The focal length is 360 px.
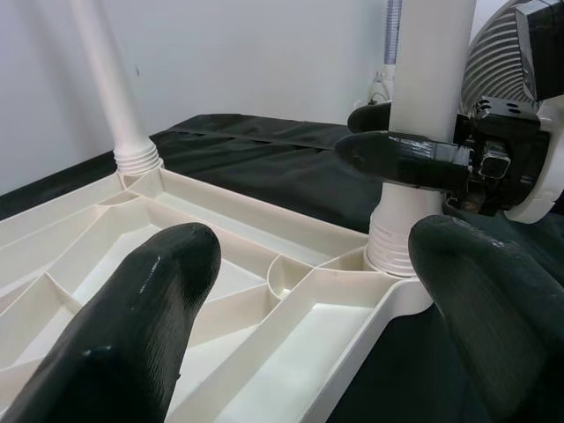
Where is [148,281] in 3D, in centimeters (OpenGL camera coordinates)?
(-2.6, -1.4, -6.7)

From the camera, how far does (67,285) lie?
11.43 inches

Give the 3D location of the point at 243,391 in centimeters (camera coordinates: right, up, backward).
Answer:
(-2.5, -10.6, -20.6)

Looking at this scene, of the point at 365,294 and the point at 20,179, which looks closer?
the point at 365,294

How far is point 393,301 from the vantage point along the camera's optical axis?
0.764ft

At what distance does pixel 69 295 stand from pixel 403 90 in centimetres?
28.1

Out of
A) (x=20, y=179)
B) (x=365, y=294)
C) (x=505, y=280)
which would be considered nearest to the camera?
(x=505, y=280)

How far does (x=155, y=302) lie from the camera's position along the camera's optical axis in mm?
64

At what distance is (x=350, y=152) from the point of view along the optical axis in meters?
0.188

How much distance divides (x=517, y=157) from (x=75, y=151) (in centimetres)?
52.2

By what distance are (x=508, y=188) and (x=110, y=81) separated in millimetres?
369

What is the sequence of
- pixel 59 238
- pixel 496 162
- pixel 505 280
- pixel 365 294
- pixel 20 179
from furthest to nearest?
pixel 20 179, pixel 59 238, pixel 365 294, pixel 496 162, pixel 505 280

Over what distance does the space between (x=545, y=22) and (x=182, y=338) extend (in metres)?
0.182

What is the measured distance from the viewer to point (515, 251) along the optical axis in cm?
7.0

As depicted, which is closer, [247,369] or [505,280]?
[505,280]

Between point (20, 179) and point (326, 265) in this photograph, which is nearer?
point (326, 265)

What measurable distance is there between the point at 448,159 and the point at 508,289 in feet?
0.408

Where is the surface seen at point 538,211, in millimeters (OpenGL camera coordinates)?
(129, 0, -180)

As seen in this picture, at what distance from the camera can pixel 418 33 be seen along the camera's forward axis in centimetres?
17.8

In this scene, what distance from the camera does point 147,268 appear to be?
70 mm

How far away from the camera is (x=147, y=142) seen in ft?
1.319

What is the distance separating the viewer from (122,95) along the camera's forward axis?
370 millimetres
